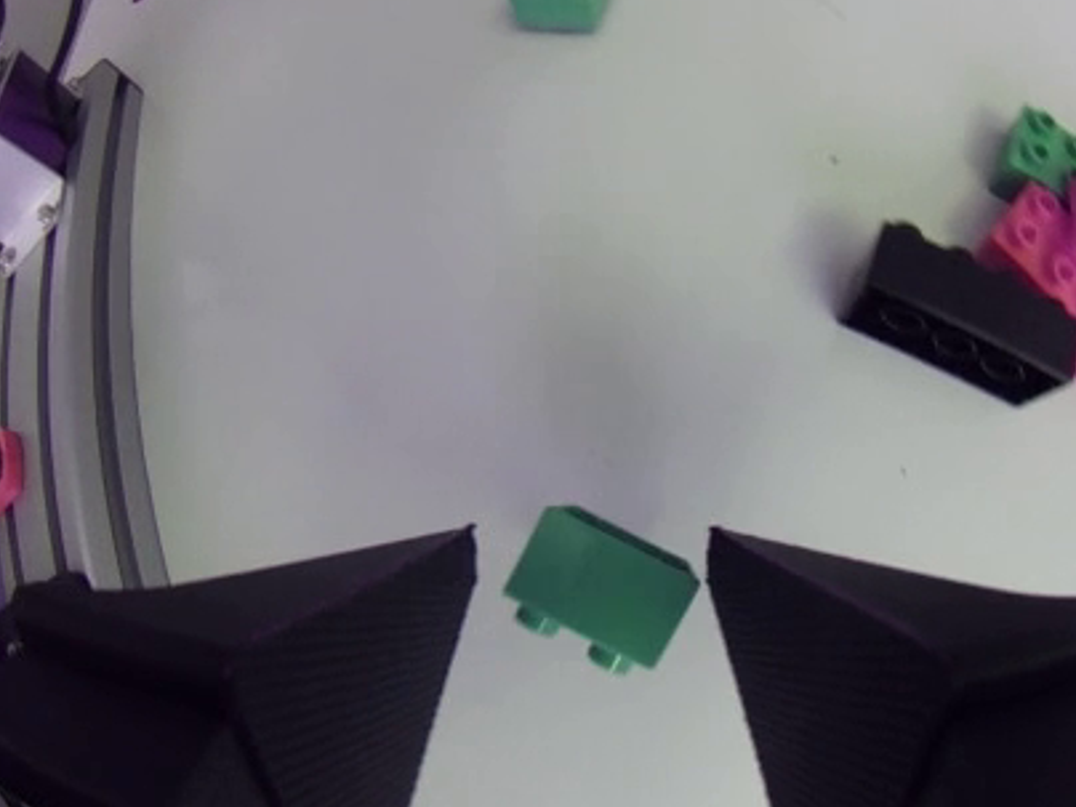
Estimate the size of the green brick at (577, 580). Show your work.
Actual size ≈ 3.7 cm
Edge pixels: (522, 553), (675, 629)
Apparent size = √((675 − 522)² + (629 − 553)²) = 171 px
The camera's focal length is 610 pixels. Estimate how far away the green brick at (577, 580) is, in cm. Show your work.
Depth = focal length × actual size / apparent size = 610 × 3.7 / 171 = 13.2 cm
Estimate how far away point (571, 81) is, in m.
0.20
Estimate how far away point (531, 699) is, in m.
0.15
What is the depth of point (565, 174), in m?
0.19
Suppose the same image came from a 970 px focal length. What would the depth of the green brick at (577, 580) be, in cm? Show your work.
Depth = focal length × actual size / apparent size = 970 × 3.7 / 171 = 21.0 cm
